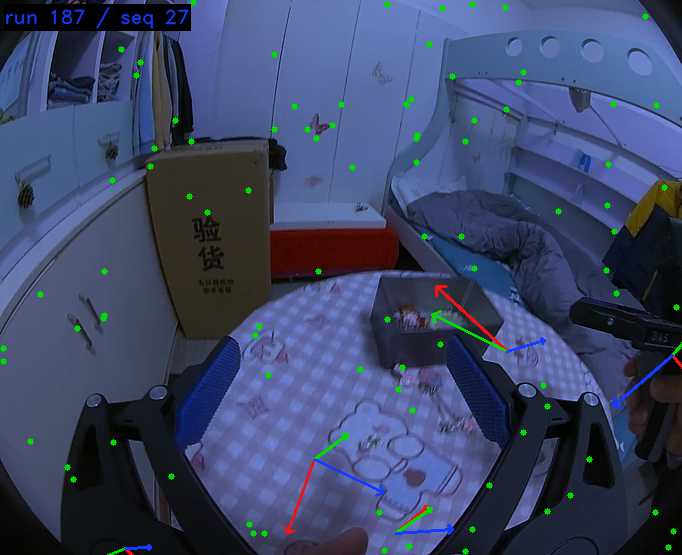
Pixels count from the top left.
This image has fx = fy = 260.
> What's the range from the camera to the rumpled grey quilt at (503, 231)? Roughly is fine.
Approximately 43 inches.
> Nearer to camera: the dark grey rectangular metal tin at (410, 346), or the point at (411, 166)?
The dark grey rectangular metal tin at (410, 346) is in front.
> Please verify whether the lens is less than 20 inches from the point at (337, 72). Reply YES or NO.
NO
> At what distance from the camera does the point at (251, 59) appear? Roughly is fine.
Around 41 inches.
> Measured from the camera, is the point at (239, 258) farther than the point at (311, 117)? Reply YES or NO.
NO
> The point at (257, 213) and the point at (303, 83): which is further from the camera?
The point at (303, 83) is deeper.
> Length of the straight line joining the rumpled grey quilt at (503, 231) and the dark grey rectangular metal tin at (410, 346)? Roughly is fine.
My estimate is 44 inches.
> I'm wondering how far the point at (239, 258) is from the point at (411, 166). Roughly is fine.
Estimated: 50 inches.
